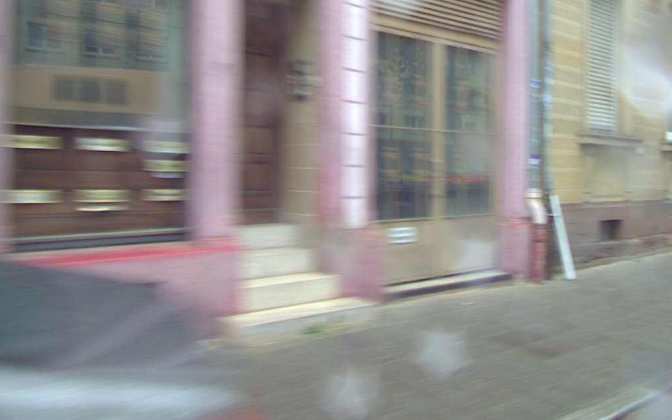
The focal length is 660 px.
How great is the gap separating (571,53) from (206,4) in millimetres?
5263

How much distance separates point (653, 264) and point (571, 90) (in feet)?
8.39

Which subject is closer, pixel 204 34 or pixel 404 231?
pixel 204 34

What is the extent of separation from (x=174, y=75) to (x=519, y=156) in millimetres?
4186

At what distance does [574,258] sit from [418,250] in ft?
8.68

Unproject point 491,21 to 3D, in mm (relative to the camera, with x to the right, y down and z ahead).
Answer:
(1767, -2065, 7420)

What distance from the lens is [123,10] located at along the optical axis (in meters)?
4.45

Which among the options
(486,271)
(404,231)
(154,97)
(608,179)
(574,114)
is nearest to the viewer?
(154,97)

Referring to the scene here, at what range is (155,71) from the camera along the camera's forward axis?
461 centimetres

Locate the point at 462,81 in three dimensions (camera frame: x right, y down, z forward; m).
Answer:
(1.56, -1.52, 8.10)

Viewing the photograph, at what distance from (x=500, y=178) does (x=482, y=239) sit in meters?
0.75

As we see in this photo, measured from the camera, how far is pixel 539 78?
7698 mm

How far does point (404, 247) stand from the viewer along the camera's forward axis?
663 centimetres

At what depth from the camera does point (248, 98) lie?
6018 mm

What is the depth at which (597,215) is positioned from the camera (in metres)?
8.75

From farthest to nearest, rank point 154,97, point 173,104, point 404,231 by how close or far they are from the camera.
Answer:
point 404,231 → point 173,104 → point 154,97

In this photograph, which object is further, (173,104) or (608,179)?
(608,179)

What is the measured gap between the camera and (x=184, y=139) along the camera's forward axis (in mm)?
5021

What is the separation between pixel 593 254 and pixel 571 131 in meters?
1.58

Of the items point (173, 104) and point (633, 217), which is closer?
point (173, 104)

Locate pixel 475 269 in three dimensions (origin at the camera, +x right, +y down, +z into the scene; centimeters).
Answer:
(154, 63, 743)

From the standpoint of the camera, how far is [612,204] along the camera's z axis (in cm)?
907

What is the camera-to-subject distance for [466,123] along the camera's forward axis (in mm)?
8097
